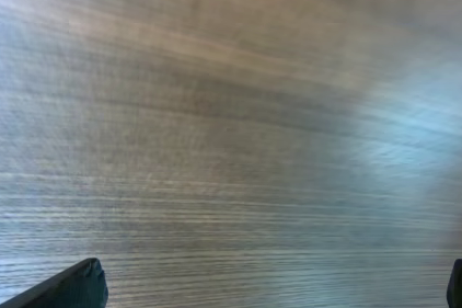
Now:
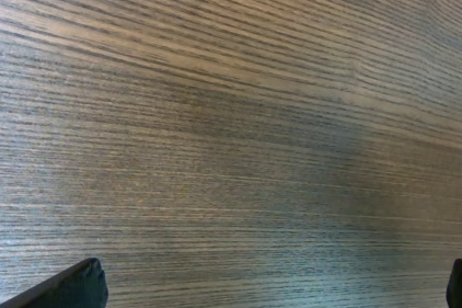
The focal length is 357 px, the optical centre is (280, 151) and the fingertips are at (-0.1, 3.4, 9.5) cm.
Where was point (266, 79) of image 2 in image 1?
[261, 66]
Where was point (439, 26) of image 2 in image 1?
[421, 18]
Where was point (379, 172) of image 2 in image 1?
[370, 152]
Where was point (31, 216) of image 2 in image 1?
[55, 186]
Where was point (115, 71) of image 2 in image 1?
[127, 59]
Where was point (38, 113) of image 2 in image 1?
[62, 95]
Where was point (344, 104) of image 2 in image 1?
[333, 89]
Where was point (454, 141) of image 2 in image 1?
[441, 124]
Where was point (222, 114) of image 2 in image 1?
[221, 98]
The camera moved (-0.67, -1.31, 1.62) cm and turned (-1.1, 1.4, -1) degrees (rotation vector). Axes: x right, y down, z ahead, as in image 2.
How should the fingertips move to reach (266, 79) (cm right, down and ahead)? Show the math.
Match in image 1: (261, 66)
Lens distortion: small
Corrected for the turn = (261, 66) rotated by (1.1, -1.4, 1) degrees = (254, 58)
Shift in y = 58 − 79 = -21 px
Pixels from centre = 58 − 151 = -93 px
Depth = (focal length × move down − pixels from centre × move ahead) ÷ shift = (357 × (-1.31) − (-93) × 1.62) ÷ (-21) = (-467.67 − (-150.66)) ÷ (-21) = -317.01 ÷ (-21) = 15.1 cm
Right of the camera = (x − centre x) × depth ÷ focal length = (266 − 280) × 15.1 ÷ 357 = -0.6 cm
Down from the camera = (y − centre y) × depth ÷ focal length = (79 − 151) × 15.1 ÷ 357 = -3.0 cm
From the fingertips = (right, down, depth) − fingertips = (-0.6, -3.0, 15.1) − (-0.1, 3.4, 9.5) = (-0.5, -6.4, 5.6) cm
Is that point where the fingertips would close? no
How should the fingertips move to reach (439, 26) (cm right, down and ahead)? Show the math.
Match in image 1: (421, 18)
Lens distortion: small
Corrected for the turn = (421, 18) rotated by (1.1, -1.4, 1) degrees = (414, 14)
Shift in x = 414 − 439 = -25 px
Pixels from centre = 414 − 280 = 134 px
Depth = (focal length × move right − pixels from centre × move ahead) ÷ shift = (357 × (-0.67) − 134 × 1.62) ÷ (-25) = (-239.19 − 217.08) ÷ (-25) = -456.27 ÷ (-25) = 18.3 cm
Right of the camera = (x − centre x) × depth ÷ focal length = (439 − 280) × 18.3 ÷ 357 = 8.2 cm
Down from the camera = (y − centre y) × depth ÷ focal length = (26 − 151) × 18.3 ÷ 357 = -6.4 cm
From the fingertips = (right, down, depth) − fingertips = (8.2, -6.4, 18.3) − (-0.1, 3.4, 9.5) = (8.3, -9.8, 8.8) cm
Is that point where the fingertips would close? no
